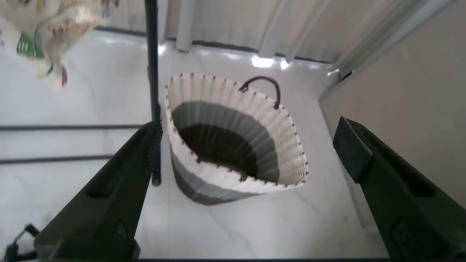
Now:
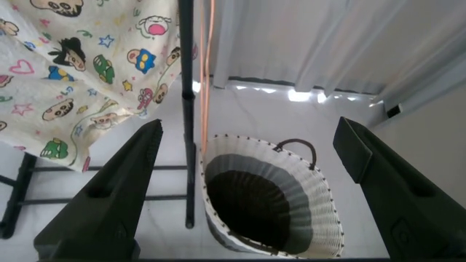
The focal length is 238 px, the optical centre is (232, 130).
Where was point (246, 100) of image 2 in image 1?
[211, 65]
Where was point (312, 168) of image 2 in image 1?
[276, 107]
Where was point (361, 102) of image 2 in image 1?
[320, 70]
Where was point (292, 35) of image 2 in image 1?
out of view
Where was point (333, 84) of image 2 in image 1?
[294, 51]
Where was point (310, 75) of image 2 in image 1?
[272, 40]
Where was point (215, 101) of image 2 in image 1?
[179, 65]
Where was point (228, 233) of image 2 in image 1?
[197, 161]
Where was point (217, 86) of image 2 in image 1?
[181, 50]
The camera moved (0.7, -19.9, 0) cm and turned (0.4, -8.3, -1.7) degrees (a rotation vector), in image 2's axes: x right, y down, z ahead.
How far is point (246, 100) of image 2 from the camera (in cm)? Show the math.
Same point in image 1: (211, 65)
Lens distortion: small
Corrected for the turn = (211, 65) rotated by (-0.4, 8.3, 1.7) degrees = (247, 67)
Parallax in y = 67 - 100 = -33 px
Pixels from centre = 67 - 130 = -63 px
Depth = (focal length × move down - pixels from centre × move ahead) / parallax = (238 × (-19.9) - (-63) × 0) / (-33) = (-4736.2 - 0) / (-33) = -4736.2 / (-33) = 143.5 cm
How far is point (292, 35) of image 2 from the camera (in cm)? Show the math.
Same point in image 1: out of view, so can't triangulate
Depth by eye ≈ 118.4 cm
